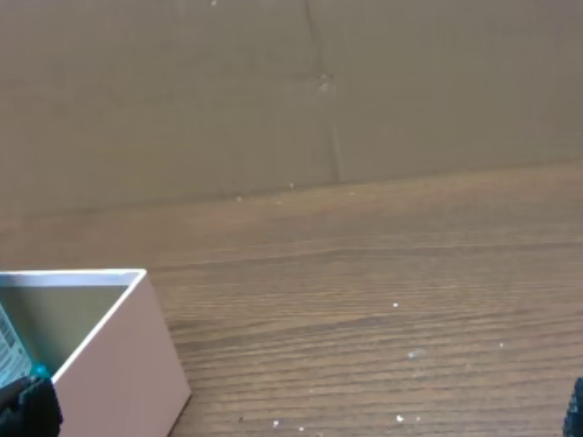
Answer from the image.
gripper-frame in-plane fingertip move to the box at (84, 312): 147 mm to the left / 136 mm down
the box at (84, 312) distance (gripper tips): 297 mm
